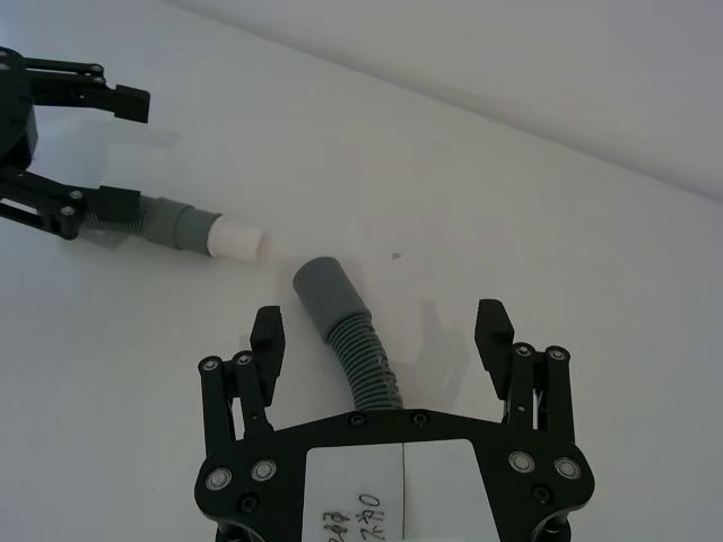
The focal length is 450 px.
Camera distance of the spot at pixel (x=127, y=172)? 11.0 inches
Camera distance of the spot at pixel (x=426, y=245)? 10.3 inches
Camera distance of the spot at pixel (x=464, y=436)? 4.3 inches
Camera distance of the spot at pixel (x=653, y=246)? 10.8 inches
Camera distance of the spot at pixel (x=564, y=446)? 4.2 inches
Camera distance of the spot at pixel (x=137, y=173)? 11.0 inches
